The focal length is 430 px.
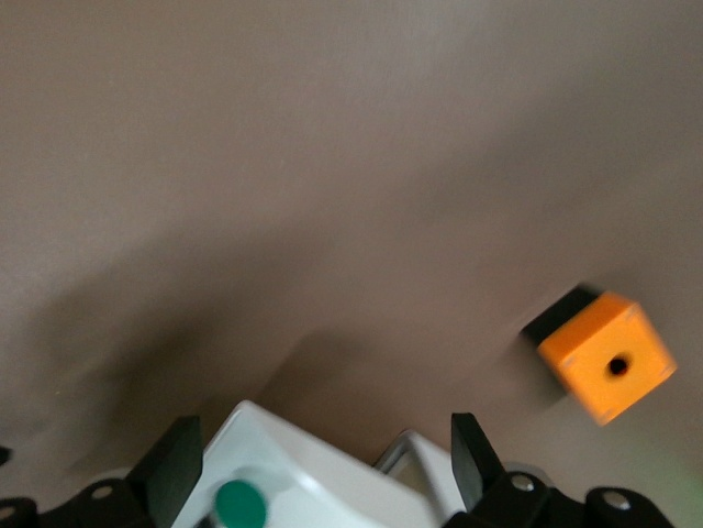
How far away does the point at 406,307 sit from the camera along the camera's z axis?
0.369 m

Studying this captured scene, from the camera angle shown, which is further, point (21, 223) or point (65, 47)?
point (21, 223)

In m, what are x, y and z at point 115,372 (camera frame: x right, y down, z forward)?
(-0.198, 0.088, 0.350)

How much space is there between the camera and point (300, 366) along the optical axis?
0.370 meters

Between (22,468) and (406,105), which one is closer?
(406,105)

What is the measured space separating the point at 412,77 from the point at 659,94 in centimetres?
21.1

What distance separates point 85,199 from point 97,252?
41mm

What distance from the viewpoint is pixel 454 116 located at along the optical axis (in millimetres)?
333

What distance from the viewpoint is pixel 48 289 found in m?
0.327

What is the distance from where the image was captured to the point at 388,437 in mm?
399

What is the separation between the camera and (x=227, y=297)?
0.346 metres

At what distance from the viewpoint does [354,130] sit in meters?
0.327

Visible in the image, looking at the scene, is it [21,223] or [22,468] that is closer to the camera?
[21,223]

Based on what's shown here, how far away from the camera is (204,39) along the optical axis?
299 millimetres

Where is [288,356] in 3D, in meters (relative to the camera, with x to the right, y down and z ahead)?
(-0.057, 0.078, 0.366)

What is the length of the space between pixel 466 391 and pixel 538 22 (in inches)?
12.40

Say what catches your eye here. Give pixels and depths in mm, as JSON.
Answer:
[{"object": "drawer", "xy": [307, 473], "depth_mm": 275}, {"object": "button", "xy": [242, 503], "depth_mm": 275}, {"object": "orange box", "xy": [607, 359], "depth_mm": 334}]

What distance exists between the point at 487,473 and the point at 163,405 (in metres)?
0.326
